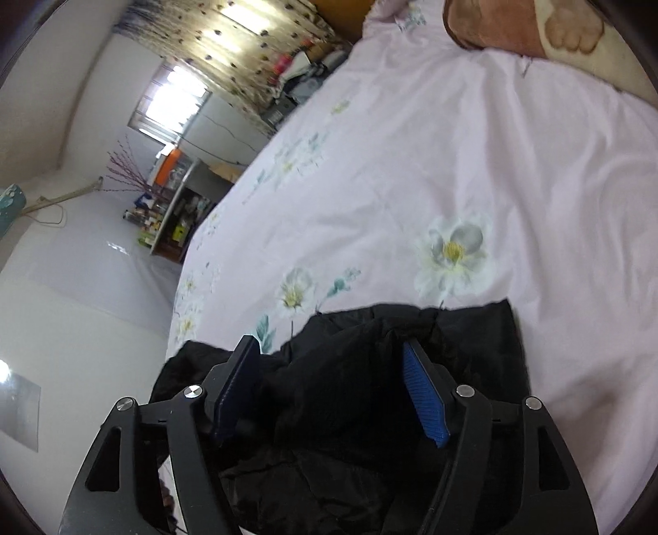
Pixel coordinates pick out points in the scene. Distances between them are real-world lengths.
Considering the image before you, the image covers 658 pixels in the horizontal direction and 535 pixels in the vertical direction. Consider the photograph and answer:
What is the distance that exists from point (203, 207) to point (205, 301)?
118.1 cm

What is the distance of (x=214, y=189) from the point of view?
5.384 feet

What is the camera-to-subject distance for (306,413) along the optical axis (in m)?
0.127

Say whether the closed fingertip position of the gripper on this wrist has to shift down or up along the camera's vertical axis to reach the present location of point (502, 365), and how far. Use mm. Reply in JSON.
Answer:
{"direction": "down", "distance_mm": 29}

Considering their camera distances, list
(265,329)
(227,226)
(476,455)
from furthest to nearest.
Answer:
(227,226) > (265,329) > (476,455)

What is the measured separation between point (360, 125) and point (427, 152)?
23.2 cm

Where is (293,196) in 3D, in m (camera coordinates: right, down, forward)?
(-0.082, -0.193, 0.588)

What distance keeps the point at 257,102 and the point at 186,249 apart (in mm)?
1262

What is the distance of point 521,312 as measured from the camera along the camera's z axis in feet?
0.580

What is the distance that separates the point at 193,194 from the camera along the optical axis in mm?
1645

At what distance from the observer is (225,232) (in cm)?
88.4

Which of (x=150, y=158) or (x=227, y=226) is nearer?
(x=227, y=226)

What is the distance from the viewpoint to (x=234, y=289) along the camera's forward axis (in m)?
0.624

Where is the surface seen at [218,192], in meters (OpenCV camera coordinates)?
(-0.787, -0.616, 1.655)

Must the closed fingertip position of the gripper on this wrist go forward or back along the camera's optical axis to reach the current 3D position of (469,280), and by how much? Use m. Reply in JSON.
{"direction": "forward", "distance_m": 0.103}

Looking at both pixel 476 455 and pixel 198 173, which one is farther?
pixel 198 173

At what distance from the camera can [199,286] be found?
83.2 cm

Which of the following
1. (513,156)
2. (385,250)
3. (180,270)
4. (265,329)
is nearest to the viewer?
(513,156)

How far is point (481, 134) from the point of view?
0.252 m

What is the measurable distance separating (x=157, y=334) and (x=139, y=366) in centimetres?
27.4

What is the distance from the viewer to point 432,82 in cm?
36.3

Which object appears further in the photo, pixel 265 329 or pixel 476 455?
pixel 265 329

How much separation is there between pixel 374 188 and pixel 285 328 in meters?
0.278

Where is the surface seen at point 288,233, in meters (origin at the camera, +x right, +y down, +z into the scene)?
(-0.085, -0.095, 0.543)

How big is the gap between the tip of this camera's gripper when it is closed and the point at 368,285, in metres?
0.213

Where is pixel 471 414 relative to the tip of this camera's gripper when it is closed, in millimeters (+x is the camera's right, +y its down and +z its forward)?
(42, 4, -71)

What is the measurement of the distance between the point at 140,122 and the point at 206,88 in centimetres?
61.5
